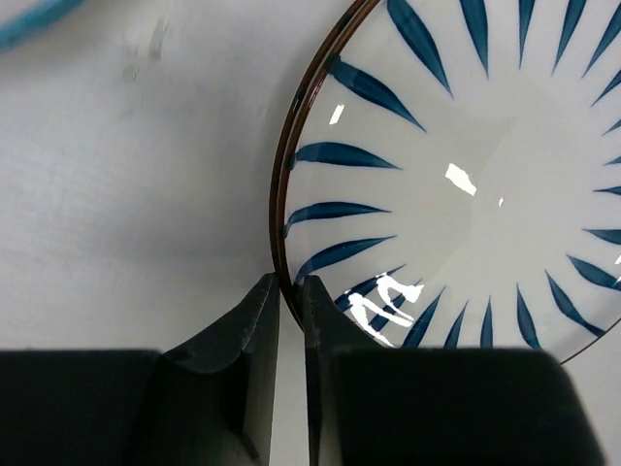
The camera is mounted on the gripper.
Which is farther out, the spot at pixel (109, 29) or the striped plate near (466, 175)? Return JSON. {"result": "striped plate near (466, 175)"}
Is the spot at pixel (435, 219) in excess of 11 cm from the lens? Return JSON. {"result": true}
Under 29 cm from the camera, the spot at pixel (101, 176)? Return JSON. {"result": true}
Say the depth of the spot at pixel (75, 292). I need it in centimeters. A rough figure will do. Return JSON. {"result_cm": 14}
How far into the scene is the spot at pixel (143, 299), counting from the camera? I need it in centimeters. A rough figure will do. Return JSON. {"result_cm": 15}
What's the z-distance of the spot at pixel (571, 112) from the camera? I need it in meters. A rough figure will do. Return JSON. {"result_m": 0.16}
